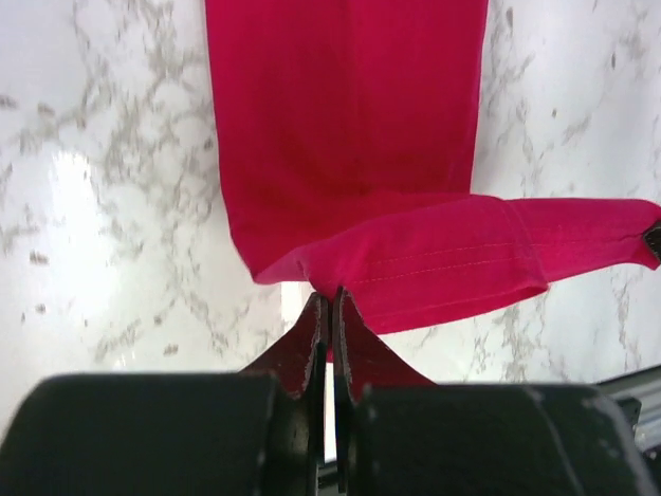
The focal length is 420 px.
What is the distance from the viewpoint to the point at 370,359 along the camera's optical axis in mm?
85

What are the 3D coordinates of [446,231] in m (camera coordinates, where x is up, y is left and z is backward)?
(0.007, -0.048, -0.170)

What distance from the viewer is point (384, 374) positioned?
7.6 centimetres

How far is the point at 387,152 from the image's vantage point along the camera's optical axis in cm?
31.7

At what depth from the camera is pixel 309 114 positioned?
28.8 centimetres

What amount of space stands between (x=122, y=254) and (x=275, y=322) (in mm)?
121

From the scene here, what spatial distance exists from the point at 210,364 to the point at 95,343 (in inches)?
3.18

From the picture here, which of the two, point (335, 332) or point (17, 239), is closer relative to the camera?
point (335, 332)

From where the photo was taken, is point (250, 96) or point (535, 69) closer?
point (250, 96)

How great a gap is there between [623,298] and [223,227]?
18.08 inches

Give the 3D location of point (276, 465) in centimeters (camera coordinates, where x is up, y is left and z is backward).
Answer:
(-2.2, 0.5, -4.1)

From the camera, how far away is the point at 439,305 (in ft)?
0.603

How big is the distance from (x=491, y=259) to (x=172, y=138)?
0.207 m

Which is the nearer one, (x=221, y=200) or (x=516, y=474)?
(x=516, y=474)

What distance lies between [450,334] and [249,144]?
0.254 metres

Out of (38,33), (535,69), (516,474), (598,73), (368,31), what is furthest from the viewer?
(598,73)

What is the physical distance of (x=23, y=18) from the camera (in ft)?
0.747

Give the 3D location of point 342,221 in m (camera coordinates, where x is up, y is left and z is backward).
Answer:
(0.019, -0.009, -0.306)

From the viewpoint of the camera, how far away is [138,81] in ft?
0.831

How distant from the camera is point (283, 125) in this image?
28.4 centimetres

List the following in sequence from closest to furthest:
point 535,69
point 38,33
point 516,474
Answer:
1. point 516,474
2. point 38,33
3. point 535,69

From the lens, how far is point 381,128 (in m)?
0.310

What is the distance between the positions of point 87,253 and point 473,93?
0.305 meters
